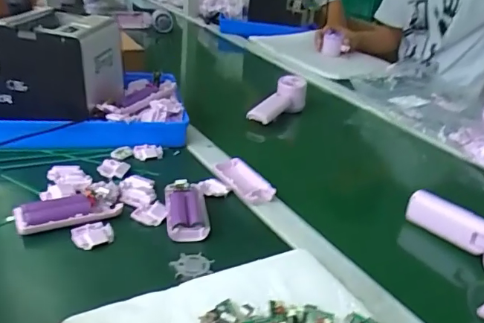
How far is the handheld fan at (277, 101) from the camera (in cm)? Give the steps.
Edges: (304, 78), (261, 124)
Actual span ≈ 11.5 cm
Apparent span = sqrt((304 - 261)^2 + (124 - 78)^2) = 63 px
Focal length ≈ 460 px
Distance from the camera = focal length * actual span / apparent span = 460 * 11.5 / 63 = 84.0 cm
